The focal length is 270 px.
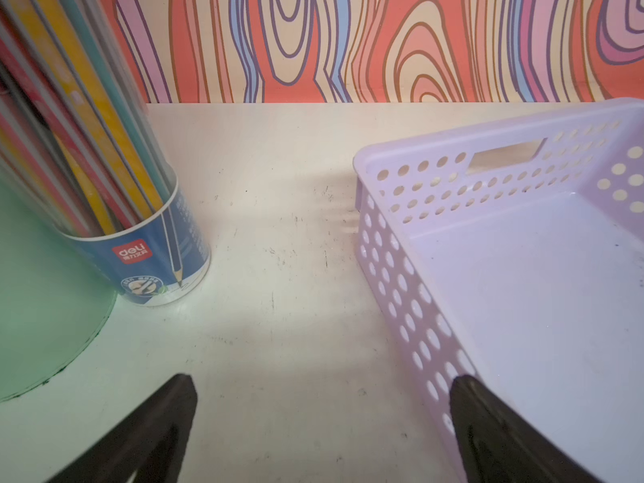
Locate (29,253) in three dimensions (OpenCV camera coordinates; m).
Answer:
(-0.143, 0.005, 0.131)

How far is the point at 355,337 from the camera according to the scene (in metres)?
0.18

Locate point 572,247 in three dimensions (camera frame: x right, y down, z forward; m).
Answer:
(0.208, 0.005, 0.225)

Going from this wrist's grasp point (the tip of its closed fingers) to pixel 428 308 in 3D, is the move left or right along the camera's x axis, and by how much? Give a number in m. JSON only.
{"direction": "right", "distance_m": 0.048}

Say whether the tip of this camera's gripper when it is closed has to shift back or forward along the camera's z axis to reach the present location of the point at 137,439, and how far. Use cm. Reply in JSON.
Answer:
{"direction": "back", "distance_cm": 2.4}

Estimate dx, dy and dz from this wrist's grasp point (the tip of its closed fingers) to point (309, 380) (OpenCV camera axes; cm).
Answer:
(-0.7, 2.9, 6.7)

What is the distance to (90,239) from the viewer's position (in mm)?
136

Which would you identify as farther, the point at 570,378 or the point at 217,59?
the point at 217,59

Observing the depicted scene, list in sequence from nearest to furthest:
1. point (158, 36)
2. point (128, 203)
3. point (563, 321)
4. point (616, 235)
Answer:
1. point (128, 203)
2. point (563, 321)
3. point (616, 235)
4. point (158, 36)

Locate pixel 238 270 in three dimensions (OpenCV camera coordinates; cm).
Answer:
(-6.4, 2.1, 20.9)

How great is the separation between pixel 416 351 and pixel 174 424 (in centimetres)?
11.6

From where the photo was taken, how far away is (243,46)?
35.2cm

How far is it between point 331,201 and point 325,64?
22.8 centimetres

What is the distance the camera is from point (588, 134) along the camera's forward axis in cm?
21.0

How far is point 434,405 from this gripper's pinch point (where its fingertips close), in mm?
83

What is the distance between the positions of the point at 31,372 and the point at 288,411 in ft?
0.47

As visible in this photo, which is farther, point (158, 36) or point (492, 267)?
point (158, 36)

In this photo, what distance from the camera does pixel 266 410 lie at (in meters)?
0.15

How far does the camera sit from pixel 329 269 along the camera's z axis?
8.28 inches

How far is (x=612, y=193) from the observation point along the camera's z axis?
23.9 centimetres

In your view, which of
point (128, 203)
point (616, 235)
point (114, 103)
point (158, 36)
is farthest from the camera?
point (158, 36)

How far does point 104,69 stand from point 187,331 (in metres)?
0.14

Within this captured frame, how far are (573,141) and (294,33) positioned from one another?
0.32 m

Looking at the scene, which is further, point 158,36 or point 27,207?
point 158,36

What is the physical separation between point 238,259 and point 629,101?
32.4 centimetres

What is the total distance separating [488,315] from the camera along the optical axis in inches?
7.43

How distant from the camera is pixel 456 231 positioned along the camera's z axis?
23.6 cm
